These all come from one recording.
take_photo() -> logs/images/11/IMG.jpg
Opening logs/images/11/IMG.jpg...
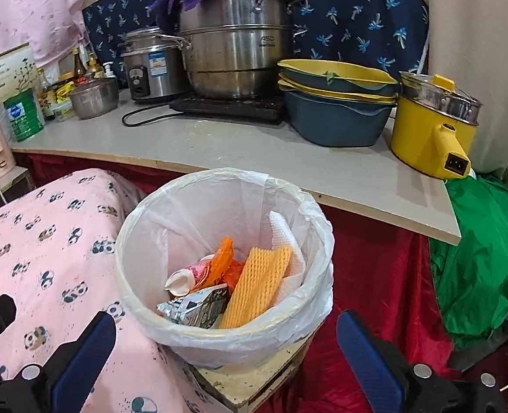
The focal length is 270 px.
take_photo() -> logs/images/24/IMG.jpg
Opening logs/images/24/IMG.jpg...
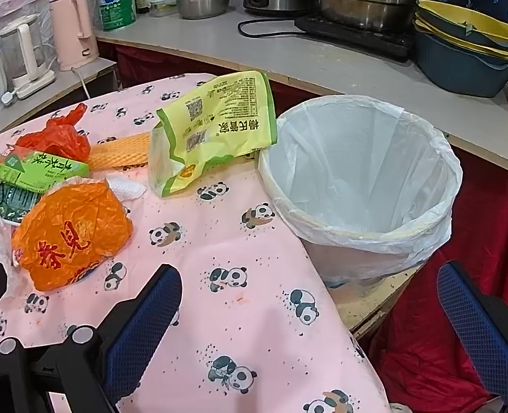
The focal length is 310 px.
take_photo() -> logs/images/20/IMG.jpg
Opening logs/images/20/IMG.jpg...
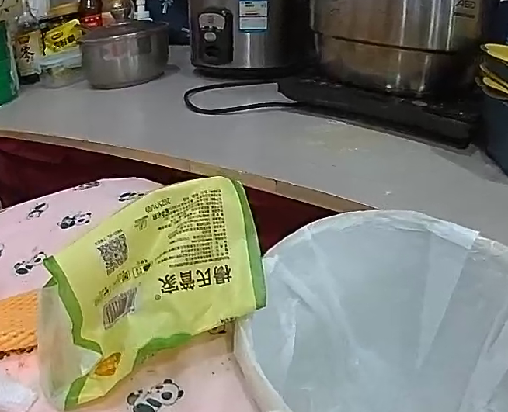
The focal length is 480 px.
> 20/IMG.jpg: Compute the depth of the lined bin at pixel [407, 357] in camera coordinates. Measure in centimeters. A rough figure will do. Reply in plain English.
Its depth is about 46cm.
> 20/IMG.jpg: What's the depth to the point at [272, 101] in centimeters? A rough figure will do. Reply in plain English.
It's about 74cm away.
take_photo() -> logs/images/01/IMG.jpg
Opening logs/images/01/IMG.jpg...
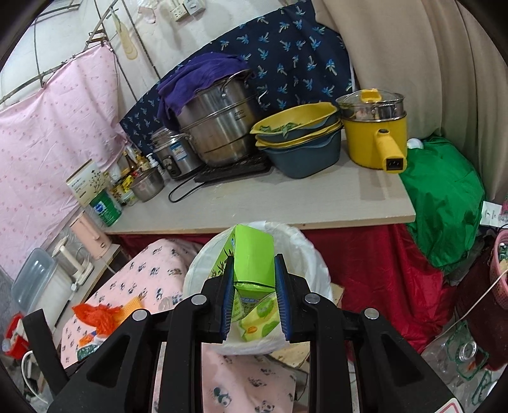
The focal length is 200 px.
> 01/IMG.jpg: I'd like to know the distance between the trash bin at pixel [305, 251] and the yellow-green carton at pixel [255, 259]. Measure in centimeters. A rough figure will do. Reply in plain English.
20cm
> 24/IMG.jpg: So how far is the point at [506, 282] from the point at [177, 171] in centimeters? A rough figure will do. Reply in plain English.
~65cm
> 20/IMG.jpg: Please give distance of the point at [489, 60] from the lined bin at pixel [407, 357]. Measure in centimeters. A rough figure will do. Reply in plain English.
Around 36cm.
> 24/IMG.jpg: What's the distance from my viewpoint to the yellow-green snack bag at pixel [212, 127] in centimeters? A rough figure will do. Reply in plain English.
Maybe 35cm.
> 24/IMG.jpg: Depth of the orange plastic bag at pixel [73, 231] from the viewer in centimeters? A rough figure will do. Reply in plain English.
About 28cm.
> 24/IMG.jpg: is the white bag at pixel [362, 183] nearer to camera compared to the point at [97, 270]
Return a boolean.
false
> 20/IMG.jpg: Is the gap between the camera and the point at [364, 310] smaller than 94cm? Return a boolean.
true
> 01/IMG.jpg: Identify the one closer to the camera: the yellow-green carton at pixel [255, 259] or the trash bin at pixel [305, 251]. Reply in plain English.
That's the yellow-green carton.
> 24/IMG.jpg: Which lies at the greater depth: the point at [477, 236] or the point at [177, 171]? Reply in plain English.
The farther one is the point at [477, 236].
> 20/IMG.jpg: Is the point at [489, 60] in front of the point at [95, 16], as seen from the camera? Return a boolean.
true
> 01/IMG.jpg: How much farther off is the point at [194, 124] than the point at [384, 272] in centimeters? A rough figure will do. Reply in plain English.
by 9cm
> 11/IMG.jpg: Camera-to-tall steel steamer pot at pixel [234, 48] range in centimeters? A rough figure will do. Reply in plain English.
51cm, roughly.
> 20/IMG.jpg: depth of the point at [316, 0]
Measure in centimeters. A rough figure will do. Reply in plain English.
Approximately 64cm.
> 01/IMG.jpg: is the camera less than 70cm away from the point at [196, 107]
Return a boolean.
true
